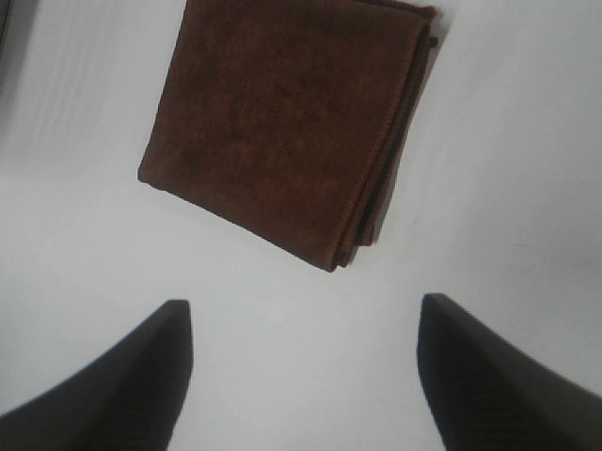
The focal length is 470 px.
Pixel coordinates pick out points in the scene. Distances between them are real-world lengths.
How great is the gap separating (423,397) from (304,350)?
0.073 metres

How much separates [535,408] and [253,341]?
0.817 feet

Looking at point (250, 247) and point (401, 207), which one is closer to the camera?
point (401, 207)

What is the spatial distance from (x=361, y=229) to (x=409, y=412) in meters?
0.104

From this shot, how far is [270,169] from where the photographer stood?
281mm

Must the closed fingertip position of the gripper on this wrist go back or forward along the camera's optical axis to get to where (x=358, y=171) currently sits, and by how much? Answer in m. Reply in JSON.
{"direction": "forward", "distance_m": 0.134}

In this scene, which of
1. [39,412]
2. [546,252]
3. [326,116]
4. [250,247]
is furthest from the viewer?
[250,247]

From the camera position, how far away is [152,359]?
0.299 feet

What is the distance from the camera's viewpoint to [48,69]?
0.390 meters

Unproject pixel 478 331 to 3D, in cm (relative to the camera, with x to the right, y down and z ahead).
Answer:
(3.7, 2.5, 9.8)

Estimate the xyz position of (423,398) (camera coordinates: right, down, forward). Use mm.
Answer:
(67, 104, 259)

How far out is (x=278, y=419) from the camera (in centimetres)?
29.7

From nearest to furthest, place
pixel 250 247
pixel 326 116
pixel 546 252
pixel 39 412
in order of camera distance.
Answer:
1. pixel 39 412
2. pixel 546 252
3. pixel 326 116
4. pixel 250 247

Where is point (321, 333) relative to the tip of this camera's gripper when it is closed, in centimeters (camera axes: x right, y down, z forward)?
(1.2, 4.3, 16.4)

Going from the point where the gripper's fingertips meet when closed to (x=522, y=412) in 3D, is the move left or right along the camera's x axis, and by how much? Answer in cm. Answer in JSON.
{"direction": "right", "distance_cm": 3.3}

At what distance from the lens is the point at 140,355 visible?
0.088 meters

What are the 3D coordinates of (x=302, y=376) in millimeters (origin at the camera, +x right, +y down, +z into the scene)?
(1, 103, 290)

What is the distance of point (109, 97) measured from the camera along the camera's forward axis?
36.4 cm

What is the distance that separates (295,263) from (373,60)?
0.416ft

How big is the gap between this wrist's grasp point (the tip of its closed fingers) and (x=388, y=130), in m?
0.157

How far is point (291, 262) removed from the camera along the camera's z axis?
29.2 cm

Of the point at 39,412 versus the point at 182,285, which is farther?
the point at 182,285

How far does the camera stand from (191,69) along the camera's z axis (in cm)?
30.5

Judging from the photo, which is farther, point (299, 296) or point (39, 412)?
point (299, 296)

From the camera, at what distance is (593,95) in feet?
0.742

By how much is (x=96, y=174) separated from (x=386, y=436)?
278 millimetres

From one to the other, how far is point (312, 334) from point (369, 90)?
14.7 cm
